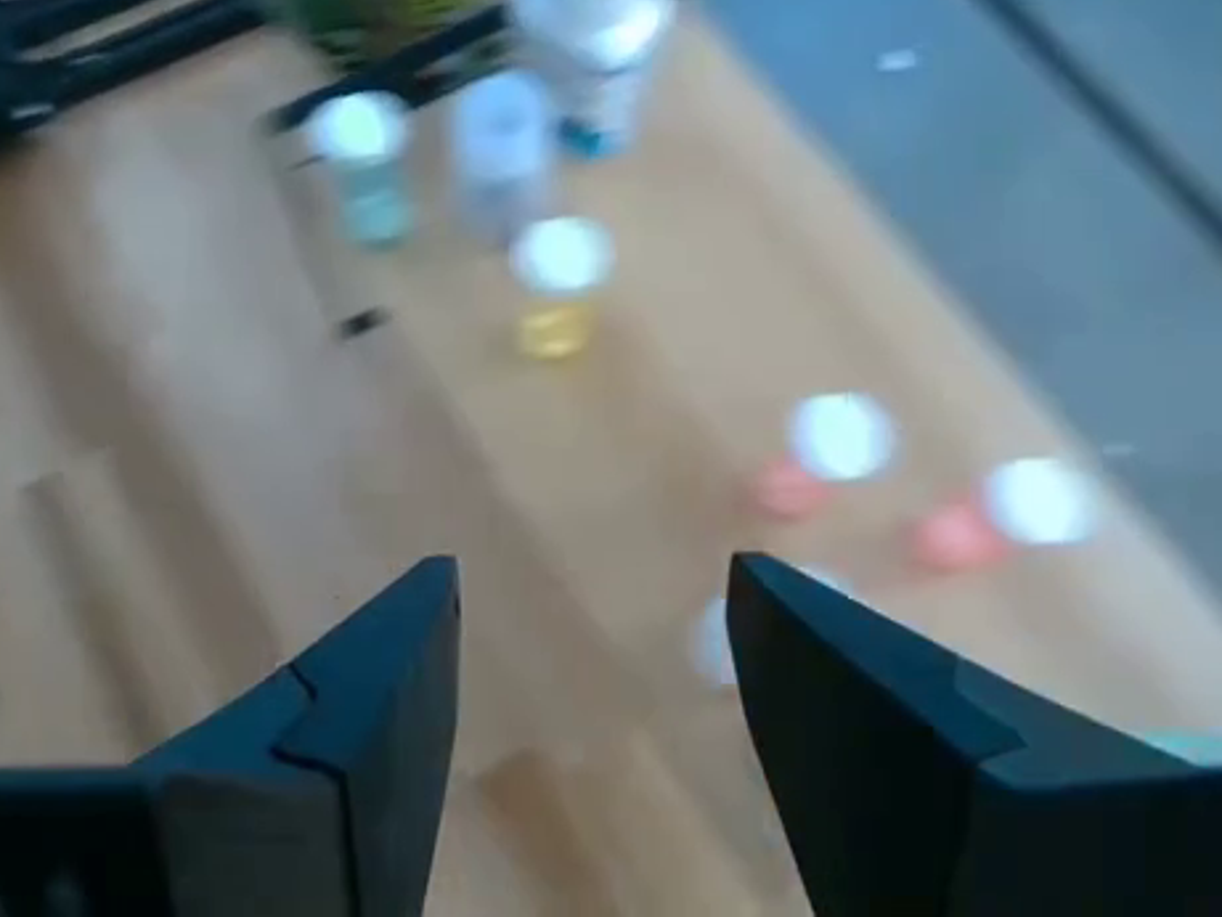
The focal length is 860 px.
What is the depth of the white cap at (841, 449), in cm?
26.4
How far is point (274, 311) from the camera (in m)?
0.49
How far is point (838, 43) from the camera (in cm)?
166.5
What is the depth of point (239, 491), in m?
0.46
